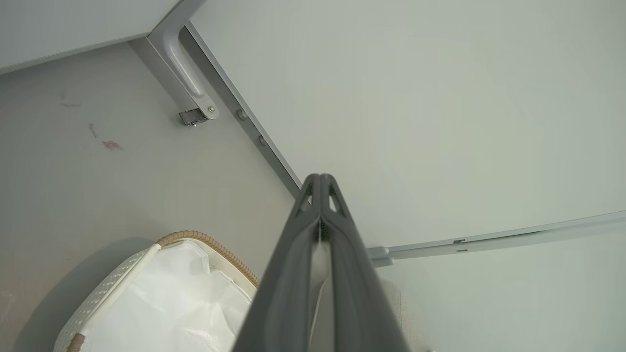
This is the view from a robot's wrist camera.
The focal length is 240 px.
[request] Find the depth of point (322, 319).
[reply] About 60.7 centimeters
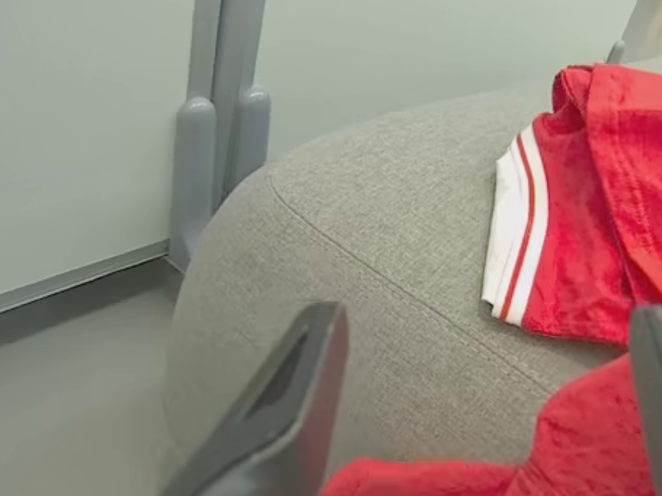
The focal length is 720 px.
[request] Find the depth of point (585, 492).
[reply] About 24.1 centimeters
